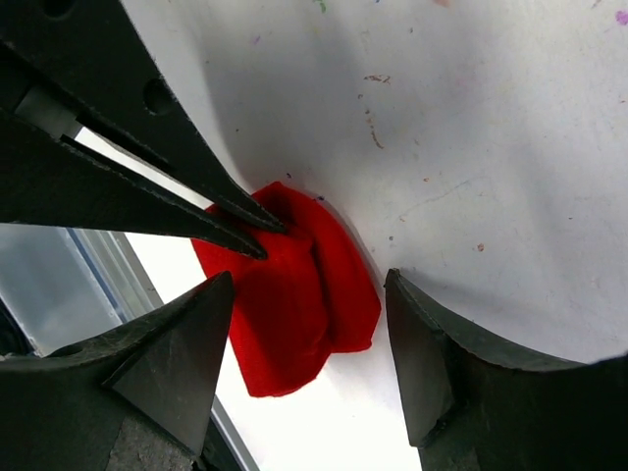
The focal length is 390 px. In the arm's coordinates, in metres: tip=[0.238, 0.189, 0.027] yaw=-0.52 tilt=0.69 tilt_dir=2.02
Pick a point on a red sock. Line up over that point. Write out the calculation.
Red sock: at (306, 306)
Going straight down, the gripper lands at: (308, 281)
Gap right in the picture ~ 0.002 m
Gap up in the picture ~ -0.008 m
Picture right, in the arm's axes = (cos(yaw), sin(yaw)) = (cos(-0.52), sin(-0.52)) = (0.868, -0.497)
Picture up, in the arm's axes = (-sin(yaw), cos(yaw)) = (0.497, 0.868)
Move = gap right * picture right + gap up * picture up = 0.002 * (0.868, -0.497) + (-0.008) * (0.497, 0.868) = (-0.002, -0.008) m
New position = tip + move = (0.238, 0.189) + (-0.002, -0.008) = (0.236, 0.181) m
Length of the move = sqrt((-0.002)**2 + (-0.008)**2) = 0.008 m
Lined up to begin with (within 0.02 m)? 0.008 < 0.02, so yes
